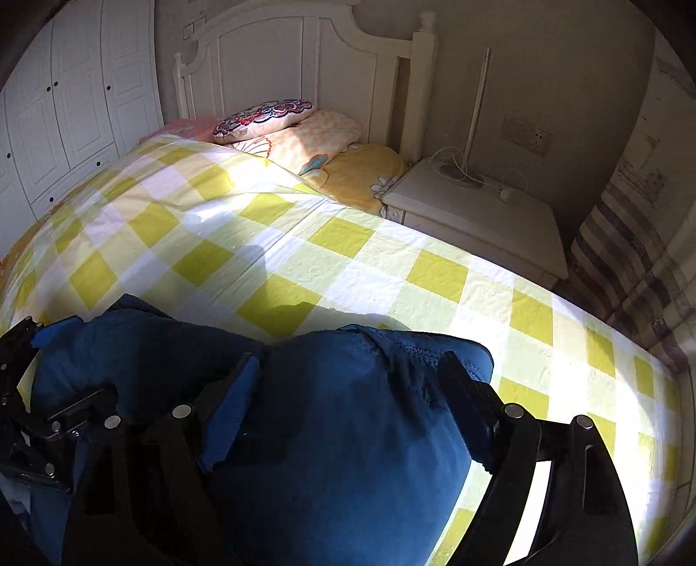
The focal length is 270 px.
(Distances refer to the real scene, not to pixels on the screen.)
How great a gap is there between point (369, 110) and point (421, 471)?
3.485ft

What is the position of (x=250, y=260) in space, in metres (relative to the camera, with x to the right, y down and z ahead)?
(-0.108, -0.030, 0.275)

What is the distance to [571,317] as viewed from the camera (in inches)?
9.78

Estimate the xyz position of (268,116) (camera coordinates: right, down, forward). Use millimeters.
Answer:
(-264, -553, 710)

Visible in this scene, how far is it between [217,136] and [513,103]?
0.98 metres

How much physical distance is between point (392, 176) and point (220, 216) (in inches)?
23.61

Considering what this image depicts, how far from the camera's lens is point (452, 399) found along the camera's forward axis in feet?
0.30

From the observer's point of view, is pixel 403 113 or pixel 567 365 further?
pixel 403 113

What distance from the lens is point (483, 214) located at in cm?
64.3

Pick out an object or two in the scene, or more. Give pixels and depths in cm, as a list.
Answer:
- bulging blue padded jacket (339, 435): 9.9 cm

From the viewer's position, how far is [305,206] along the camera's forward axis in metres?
0.35

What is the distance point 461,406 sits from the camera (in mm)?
82

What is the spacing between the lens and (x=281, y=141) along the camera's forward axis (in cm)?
71.0

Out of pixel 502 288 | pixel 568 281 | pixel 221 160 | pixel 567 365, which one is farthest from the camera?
pixel 568 281

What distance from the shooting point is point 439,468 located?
10.5cm

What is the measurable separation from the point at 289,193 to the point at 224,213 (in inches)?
3.93

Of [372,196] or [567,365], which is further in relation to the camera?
[372,196]

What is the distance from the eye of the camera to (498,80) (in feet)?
1.88
